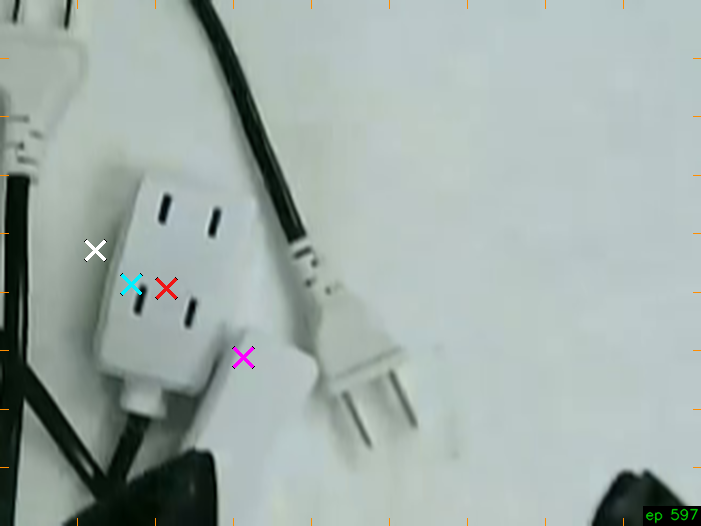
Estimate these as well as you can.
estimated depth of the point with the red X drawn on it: 228 mm
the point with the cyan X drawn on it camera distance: 227 mm
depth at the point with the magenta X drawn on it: 222 mm
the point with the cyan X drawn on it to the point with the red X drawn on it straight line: 8 mm
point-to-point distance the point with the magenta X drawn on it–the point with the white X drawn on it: 49 mm
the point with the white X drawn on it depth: 238 mm
